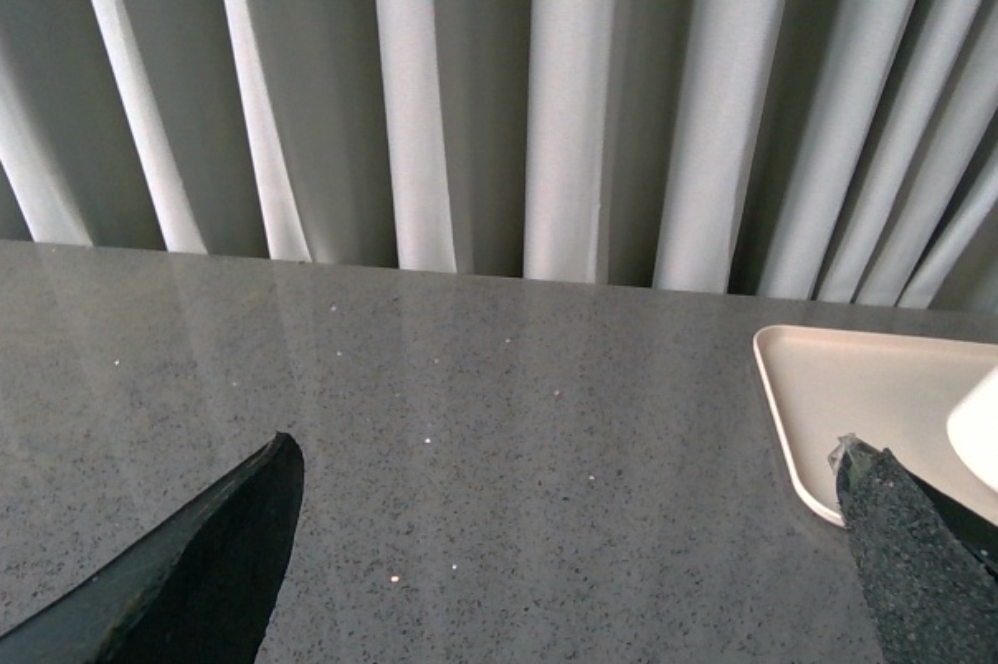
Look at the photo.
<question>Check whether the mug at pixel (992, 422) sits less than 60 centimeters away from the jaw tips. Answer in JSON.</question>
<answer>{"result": true}</answer>
